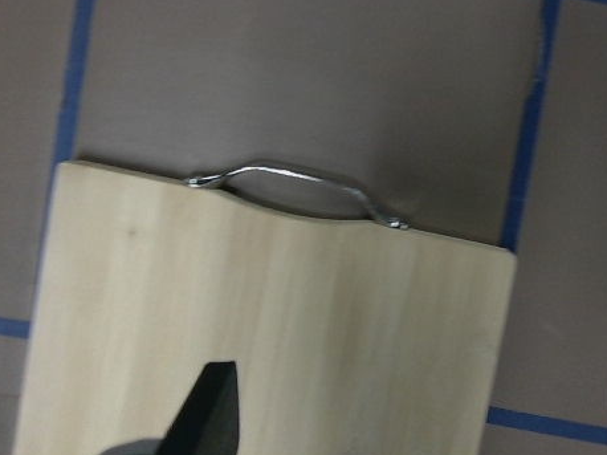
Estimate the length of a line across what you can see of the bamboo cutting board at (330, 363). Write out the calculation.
Physical span: about 24.1 cm
Edge pixels: (35, 315), (490, 390)
Apparent span = sqrt((490 - 35)^2 + (390 - 315)^2) = 461 px
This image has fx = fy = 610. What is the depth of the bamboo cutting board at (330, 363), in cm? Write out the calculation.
Depth = focal length * physical span / apparent span = 610 * 24.1 / 461 = 31.9 cm
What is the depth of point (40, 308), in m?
0.317
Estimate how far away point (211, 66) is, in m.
0.325
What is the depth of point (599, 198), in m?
0.335
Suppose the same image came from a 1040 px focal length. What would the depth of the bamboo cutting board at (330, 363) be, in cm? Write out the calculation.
Depth = focal length * physical span / apparent span = 1040 * 24.1 / 461 = 54.4 cm
